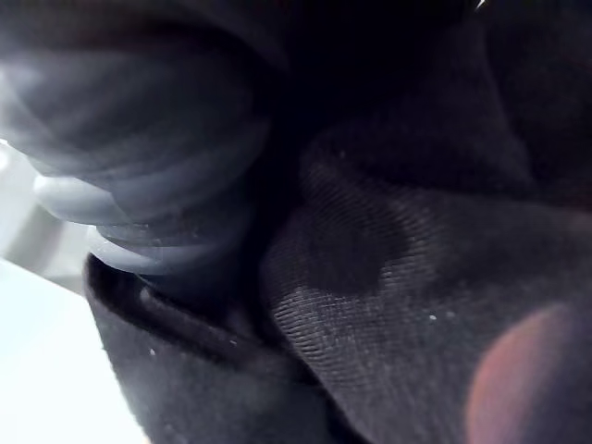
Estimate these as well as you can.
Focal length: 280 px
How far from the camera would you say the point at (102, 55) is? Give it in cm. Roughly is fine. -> The camera is 4 cm from the point at (102, 55).
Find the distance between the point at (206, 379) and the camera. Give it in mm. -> 60 mm, roughly.
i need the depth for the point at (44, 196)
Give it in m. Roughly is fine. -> That's 0.05 m.
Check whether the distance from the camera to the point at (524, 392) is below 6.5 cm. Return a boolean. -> True
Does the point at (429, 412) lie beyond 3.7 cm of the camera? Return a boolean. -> True
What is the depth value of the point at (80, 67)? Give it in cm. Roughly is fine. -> I'd say 4 cm.
